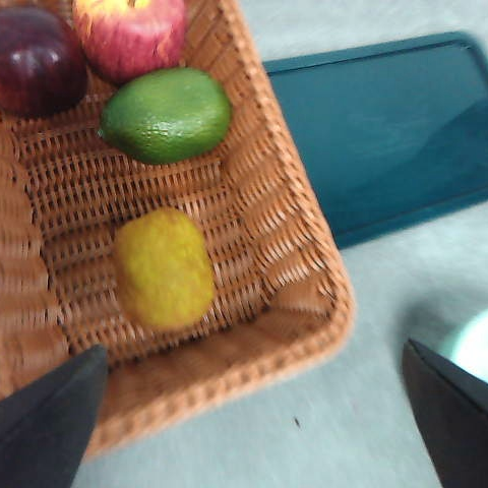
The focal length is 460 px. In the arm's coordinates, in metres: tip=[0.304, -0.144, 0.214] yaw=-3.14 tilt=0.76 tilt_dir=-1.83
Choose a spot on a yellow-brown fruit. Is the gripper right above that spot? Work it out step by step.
Yellow-brown fruit: at (163, 266)
Going straight down, the gripper lands at: (202, 388)
Offset right in the picture ≈ -0.024 m
Offset up in the picture ≈ 0.063 m
Picture right, in the arm's axes = (cos(yaw), sin(yaw)) = (cos(-3.14), sin(-3.14)) = (-1.000, -0.002)
Picture up, in the arm's axes = (-sin(yaw), cos(yaw)) = (0.002, -1.000)
Move = offset right × picture right + offset up × picture up = -0.024 × (-1.000, -0.002) + 0.063 × (0.002, -1.000) = (0.024, -0.063) m
Target = tip + move = (0.304, -0.144) + (0.024, -0.063) = (0.328, -0.207) m
Length of the move = √(0.024² + (-0.063)²) = 0.067 m
Lined up (within 0.02 m)? 0.067 ≥ 0.02, so no
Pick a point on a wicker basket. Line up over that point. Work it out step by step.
Wicker basket: at (270, 223)
Going straight down, the gripper lands at: (202, 388)
Offset right in the picture ≈ 0.044 m
Offset up in the picture ≈ 0.106 m
Picture right, in the arm's axes = (cos(yaw), sin(yaw)) = (cos(-3.14), sin(-3.14)) = (-1.000, -0.002)
Picture up, in the arm's axes = (-sin(yaw), cos(yaw)) = (0.002, -1.000)
Move = offset right × picture right + offset up × picture up = 0.044 × (-1.000, -0.002) + 0.106 × (0.002, -1.000) = (-0.044, -0.106) m
Target = tip + move = (0.304, -0.144) + (-0.044, -0.106) = (0.260, -0.250) m
Length of the move = √((-0.044)² + (-0.106)²) = 0.115 m
Already lined up (within 0.02 m)? 0.115 ≥ 0.02, so no
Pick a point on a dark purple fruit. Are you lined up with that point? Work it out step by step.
Dark purple fruit: at (32, 60)
Going straight down, the gripper lands at: (202, 388)
Offset right in the picture ≈ -0.105 m
Offset up in the picture ≈ 0.174 m
Picture right, in the arm's axes = (cos(yaw), sin(yaw)) = (cos(-3.14), sin(-3.14)) = (-1.000, -0.002)
Picture up, in the arm's axes = (-sin(yaw), cos(yaw)) = (0.002, -1.000)
Move = offset right × picture right + offset up × picture up = -0.105 × (-1.000, -0.002) + 0.174 × (0.002, -1.000) = (0.105, -0.174) m
Target = tip + move = (0.304, -0.144) + (0.105, -0.174) = (0.409, -0.318) m
Length of the move = √(0.105² + (-0.174)²) = 0.203 m
Lined up (within 0.02 m)? 0.203 ≥ 0.02, so no
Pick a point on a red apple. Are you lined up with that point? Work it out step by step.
Red apple: at (132, 36)
Going straight down, the gripper lands at: (202, 388)
Offset right in the picture ≈ -0.052 m
Offset up in the picture ≈ 0.197 m
Picture right, in the arm's axes = (cos(yaw), sin(yaw)) = (cos(-3.14), sin(-3.14)) = (-1.000, -0.002)
Picture up, in the arm's axes = (-sin(yaw), cos(yaw)) = (0.002, -1.000)
Move = offset right × picture right + offset up × picture up = -0.052 × (-1.000, -0.002) + 0.197 × (0.002, -1.000) = (0.052, -0.197) m
Target = tip + move = (0.304, -0.144) + (0.052, -0.197) = (0.356, -0.341) m
Length of the move = √(0.052² + (-0.197)²) = 0.204 m
Lined up (within 0.02 m)? 0.204 ≥ 0.02, so no
